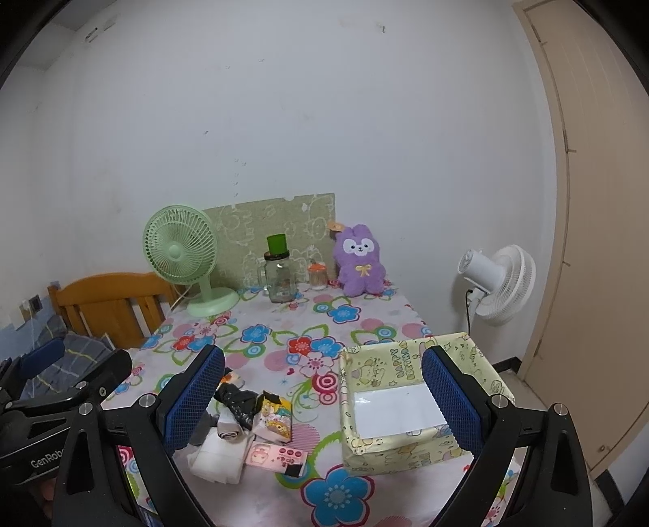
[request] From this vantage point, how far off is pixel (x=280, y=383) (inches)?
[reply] About 16.2 inches.
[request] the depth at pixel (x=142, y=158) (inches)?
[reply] It's 25.0 inches away.
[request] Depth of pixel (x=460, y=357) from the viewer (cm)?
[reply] That's 32.8 centimetres.
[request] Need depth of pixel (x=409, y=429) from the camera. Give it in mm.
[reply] It's roughly 284 millimetres from the lens.
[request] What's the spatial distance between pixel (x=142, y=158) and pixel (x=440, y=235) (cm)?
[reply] ~110.3 centimetres
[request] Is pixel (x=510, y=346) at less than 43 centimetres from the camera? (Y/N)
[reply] N
